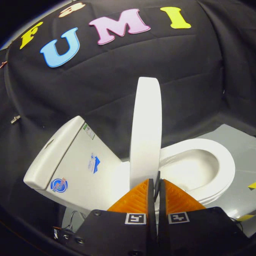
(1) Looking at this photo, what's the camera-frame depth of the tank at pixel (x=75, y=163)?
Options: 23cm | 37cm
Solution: 37cm
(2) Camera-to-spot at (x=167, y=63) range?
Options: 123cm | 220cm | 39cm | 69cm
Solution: 69cm
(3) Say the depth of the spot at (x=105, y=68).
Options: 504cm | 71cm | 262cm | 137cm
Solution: 71cm
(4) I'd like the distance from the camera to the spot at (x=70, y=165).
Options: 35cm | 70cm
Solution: 35cm
